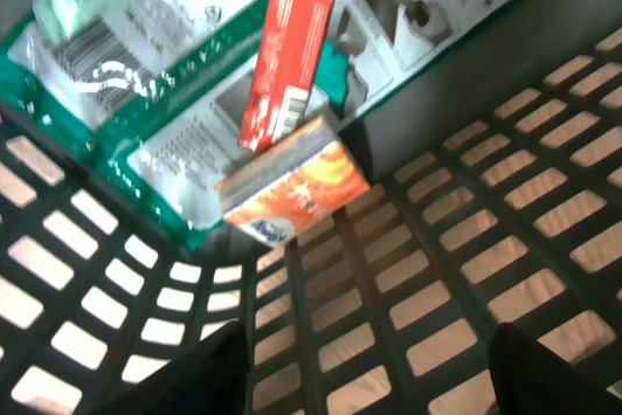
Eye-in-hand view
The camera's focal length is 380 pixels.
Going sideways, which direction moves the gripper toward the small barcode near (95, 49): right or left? left
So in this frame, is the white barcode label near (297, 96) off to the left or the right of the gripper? left
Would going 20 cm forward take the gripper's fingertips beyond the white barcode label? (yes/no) Yes.
